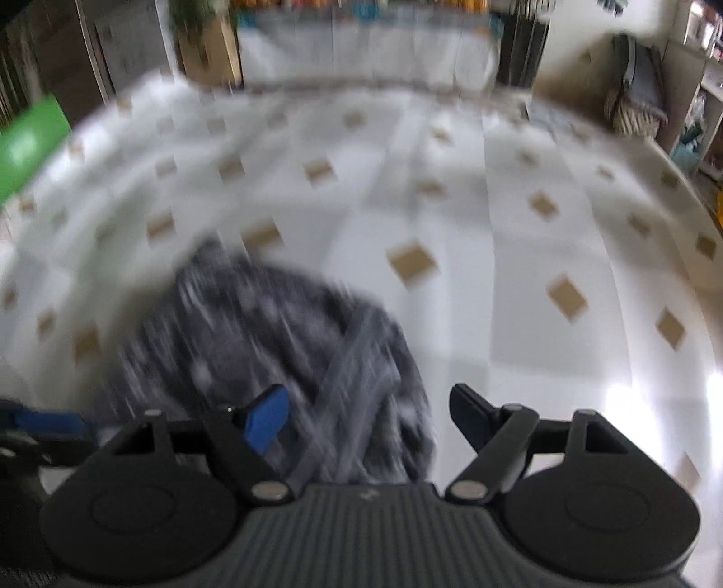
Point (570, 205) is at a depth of 43 cm.
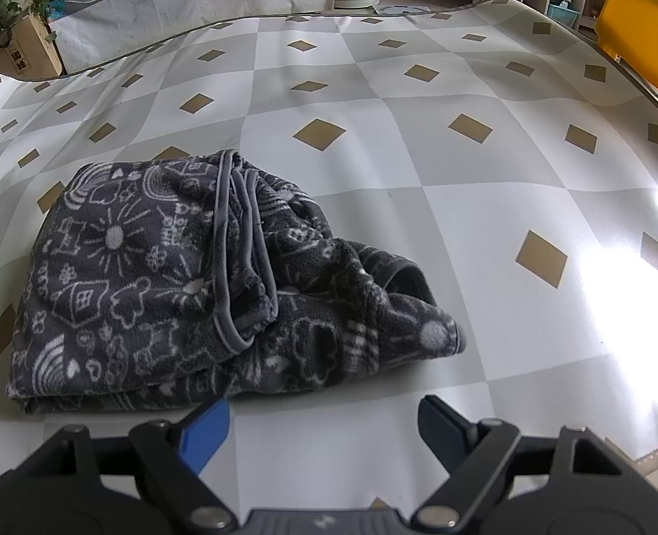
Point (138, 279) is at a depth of 24 cm.
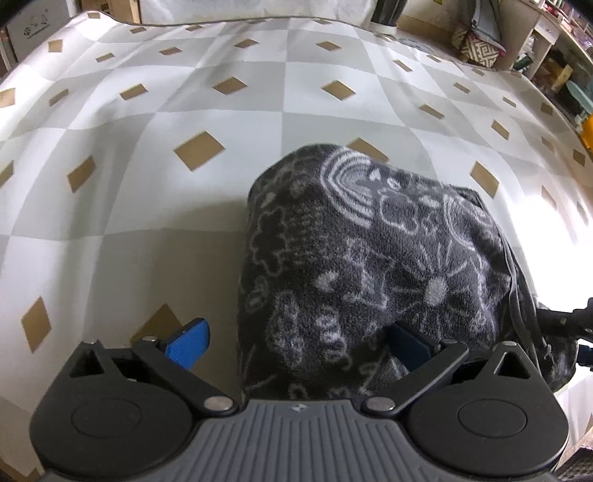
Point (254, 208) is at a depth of 18 cm.
